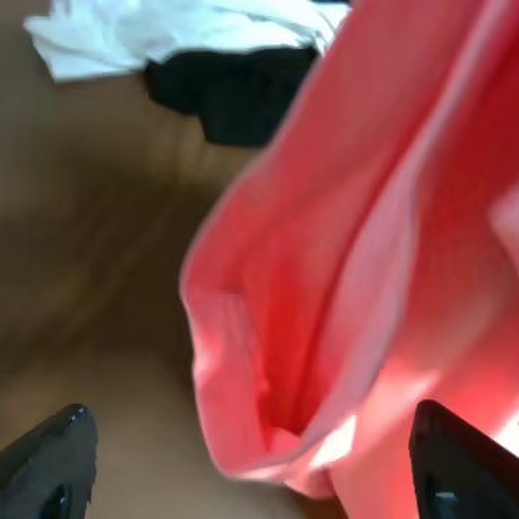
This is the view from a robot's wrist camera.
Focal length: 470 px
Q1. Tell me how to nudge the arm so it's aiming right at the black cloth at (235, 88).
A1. left: 0.4 inches and up: 0.9 inches

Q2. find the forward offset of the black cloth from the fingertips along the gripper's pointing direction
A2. 15.5 inches

